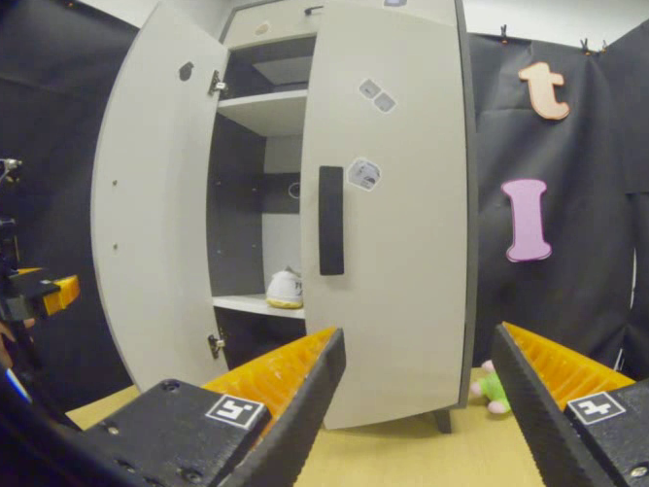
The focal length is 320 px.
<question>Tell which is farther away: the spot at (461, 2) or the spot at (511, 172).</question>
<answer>the spot at (511, 172)</answer>
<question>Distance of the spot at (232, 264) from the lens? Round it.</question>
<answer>about 0.69 m</answer>
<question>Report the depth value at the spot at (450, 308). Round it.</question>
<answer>about 0.45 m</answer>
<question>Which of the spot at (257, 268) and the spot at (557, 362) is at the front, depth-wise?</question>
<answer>the spot at (557, 362)</answer>
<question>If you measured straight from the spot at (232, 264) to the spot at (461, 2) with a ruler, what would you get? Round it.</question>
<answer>about 0.82 m</answer>
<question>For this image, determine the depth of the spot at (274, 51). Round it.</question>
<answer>about 0.57 m</answer>
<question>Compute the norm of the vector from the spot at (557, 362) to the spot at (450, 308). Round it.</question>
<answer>about 0.38 m</answer>
